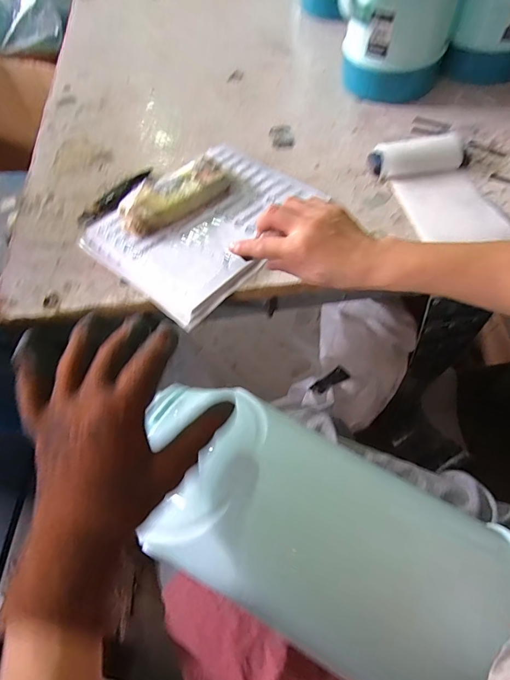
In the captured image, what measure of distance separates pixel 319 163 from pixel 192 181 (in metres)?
0.199

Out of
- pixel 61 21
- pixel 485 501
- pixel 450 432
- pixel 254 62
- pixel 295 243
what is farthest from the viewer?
pixel 61 21

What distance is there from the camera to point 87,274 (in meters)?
0.473

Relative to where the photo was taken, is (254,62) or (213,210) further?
(254,62)

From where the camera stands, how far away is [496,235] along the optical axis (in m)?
0.478

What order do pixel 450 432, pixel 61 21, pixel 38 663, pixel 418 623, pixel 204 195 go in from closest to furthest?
pixel 38 663, pixel 418 623, pixel 204 195, pixel 450 432, pixel 61 21

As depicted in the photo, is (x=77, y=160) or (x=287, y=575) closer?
(x=287, y=575)

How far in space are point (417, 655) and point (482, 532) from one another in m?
0.102

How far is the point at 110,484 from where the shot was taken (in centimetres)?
19.1

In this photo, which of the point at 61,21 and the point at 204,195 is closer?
the point at 204,195

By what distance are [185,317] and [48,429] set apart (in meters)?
0.226

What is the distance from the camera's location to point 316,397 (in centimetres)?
55.6

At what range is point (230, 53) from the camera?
0.774m

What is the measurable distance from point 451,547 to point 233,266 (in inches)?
12.89

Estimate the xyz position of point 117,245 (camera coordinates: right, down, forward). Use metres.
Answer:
(-0.170, -0.117, 0.486)

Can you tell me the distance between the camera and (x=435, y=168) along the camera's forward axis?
1.780 feet

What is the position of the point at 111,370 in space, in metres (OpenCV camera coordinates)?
(-0.083, 0.018, 0.229)

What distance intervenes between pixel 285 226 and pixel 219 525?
259 mm

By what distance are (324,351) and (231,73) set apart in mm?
568

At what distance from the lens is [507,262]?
1.072ft

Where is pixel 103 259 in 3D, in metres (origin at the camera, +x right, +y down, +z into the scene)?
(-0.186, -0.098, 0.482)

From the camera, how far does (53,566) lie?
0.569 feet

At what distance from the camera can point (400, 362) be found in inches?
22.94
